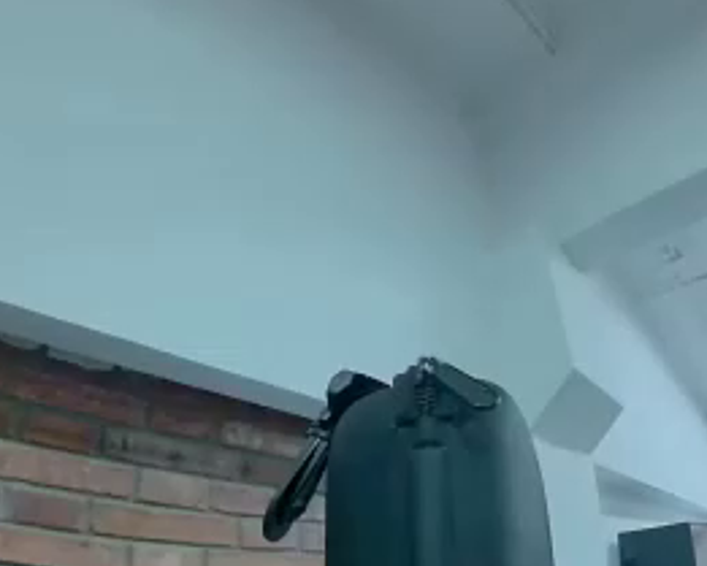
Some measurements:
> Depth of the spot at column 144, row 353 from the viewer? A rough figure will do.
The camera sees the spot at column 144, row 353 at a depth of 23 in.
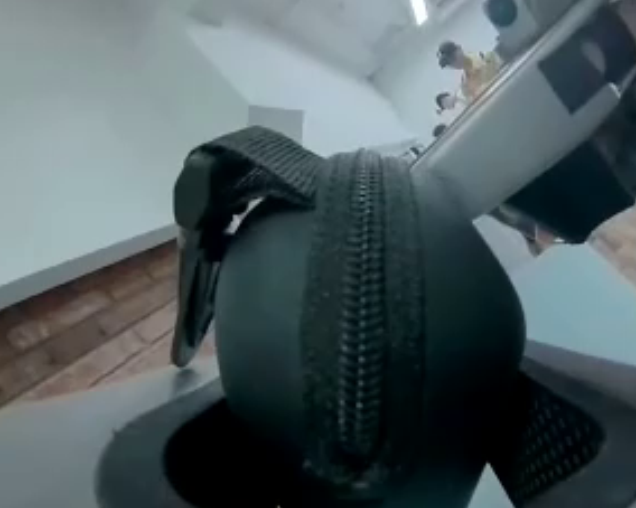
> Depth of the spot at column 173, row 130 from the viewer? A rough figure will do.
The camera sees the spot at column 173, row 130 at a depth of 39 in.
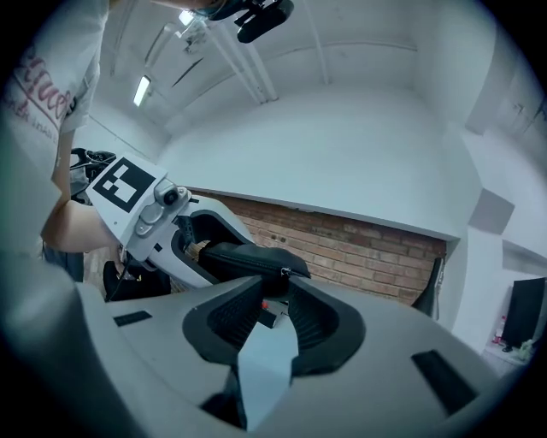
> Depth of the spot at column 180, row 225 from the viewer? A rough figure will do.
The camera sees the spot at column 180, row 225 at a depth of 6 in.
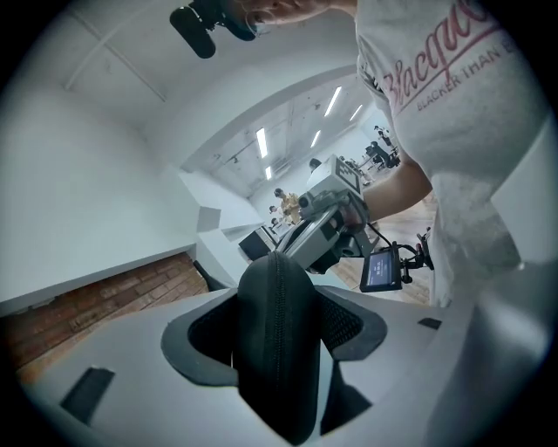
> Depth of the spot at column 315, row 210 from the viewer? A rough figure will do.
The camera sees the spot at column 315, row 210 at a depth of 8 in.
